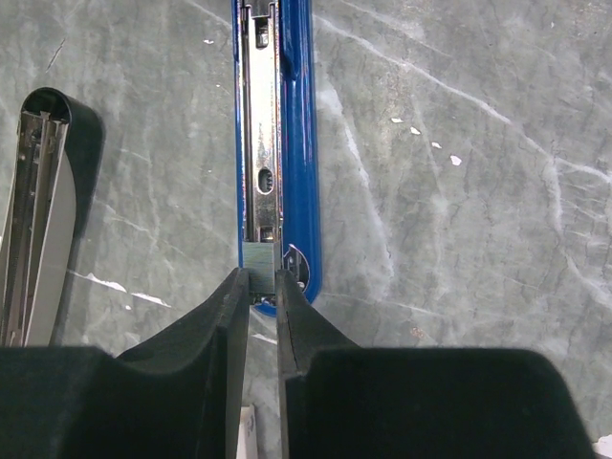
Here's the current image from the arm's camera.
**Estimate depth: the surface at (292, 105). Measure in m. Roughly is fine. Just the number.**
0.17

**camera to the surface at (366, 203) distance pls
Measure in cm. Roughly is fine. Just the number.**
18

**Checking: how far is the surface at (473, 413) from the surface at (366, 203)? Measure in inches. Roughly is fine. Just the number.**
6

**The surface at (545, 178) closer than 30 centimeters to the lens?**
yes

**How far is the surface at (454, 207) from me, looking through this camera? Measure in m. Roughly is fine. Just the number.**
0.18

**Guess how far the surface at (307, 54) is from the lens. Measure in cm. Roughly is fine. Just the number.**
17

